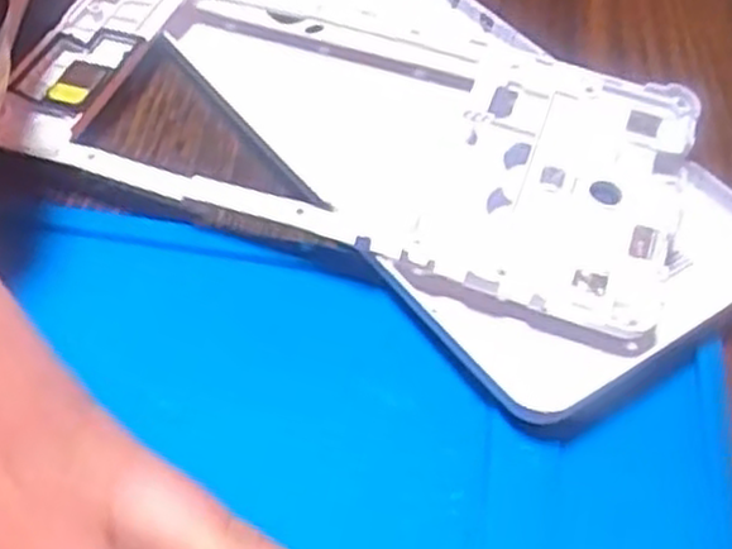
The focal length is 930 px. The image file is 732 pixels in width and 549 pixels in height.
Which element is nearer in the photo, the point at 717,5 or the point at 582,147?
the point at 582,147

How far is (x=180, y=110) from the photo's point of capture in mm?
211

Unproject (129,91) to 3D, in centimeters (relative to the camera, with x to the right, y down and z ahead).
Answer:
(-5.4, -4.2, 21.1)

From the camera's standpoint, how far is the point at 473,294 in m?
0.173

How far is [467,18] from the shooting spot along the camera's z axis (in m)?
0.235

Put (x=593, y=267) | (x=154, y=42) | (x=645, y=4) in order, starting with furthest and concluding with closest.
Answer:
(x=645, y=4), (x=154, y=42), (x=593, y=267)

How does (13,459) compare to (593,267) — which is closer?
(13,459)

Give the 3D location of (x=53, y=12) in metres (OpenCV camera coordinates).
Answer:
(-0.075, -0.063, 0.218)

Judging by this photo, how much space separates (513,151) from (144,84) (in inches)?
3.37

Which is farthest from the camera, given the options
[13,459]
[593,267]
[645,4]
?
[645,4]

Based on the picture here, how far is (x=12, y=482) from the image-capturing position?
4.75 inches

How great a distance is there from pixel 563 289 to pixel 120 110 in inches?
4.21

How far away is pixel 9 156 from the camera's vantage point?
188 mm

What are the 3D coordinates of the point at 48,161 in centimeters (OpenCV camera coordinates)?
(-6.6, -2.3, 18.9)

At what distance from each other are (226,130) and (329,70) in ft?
0.118

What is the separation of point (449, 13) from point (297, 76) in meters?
0.043

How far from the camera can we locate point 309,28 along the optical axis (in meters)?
0.229

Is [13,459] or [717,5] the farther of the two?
[717,5]

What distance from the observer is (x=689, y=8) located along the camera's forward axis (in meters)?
0.251

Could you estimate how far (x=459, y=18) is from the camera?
0.238 m

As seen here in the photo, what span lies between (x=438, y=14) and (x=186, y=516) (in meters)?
0.157

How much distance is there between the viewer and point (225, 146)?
0.205 meters
